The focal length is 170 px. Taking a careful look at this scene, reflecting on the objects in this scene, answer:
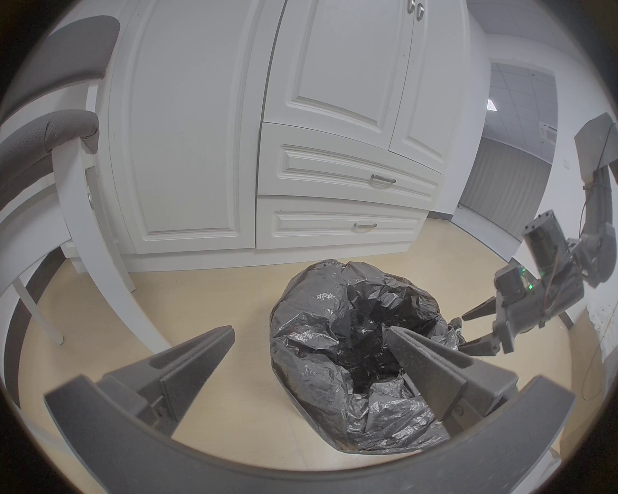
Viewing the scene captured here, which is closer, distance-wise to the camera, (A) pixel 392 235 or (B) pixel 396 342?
(B) pixel 396 342

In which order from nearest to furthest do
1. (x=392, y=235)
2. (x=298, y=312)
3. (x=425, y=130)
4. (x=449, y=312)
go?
1. (x=298, y=312)
2. (x=425, y=130)
3. (x=449, y=312)
4. (x=392, y=235)

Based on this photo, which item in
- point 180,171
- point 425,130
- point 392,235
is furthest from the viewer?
point 392,235

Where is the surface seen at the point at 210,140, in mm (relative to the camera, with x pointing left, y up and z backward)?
(227, 247, -310)

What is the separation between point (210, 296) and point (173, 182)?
1.070 feet

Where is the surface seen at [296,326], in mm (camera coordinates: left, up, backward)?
(12, -78, -153)

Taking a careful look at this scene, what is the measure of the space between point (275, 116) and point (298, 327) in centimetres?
42.9

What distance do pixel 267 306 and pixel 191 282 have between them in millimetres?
261

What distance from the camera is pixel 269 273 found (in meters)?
0.56

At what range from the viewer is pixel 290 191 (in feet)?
1.45

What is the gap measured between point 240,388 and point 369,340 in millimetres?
272

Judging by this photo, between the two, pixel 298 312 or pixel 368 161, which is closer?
pixel 298 312

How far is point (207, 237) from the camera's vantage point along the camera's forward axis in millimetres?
443

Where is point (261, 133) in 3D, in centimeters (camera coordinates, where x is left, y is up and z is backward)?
(11.0, 26.5, -33.4)

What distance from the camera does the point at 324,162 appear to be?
424mm

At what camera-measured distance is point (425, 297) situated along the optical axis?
0.21 m

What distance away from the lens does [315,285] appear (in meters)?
0.20

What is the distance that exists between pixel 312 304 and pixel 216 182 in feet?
1.24

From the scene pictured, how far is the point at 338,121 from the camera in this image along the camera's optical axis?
1.225 ft

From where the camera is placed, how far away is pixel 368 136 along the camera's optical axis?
41.9 centimetres

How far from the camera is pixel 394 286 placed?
23.5cm

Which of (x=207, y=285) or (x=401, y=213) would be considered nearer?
(x=207, y=285)

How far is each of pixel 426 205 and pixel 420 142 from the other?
0.972 ft
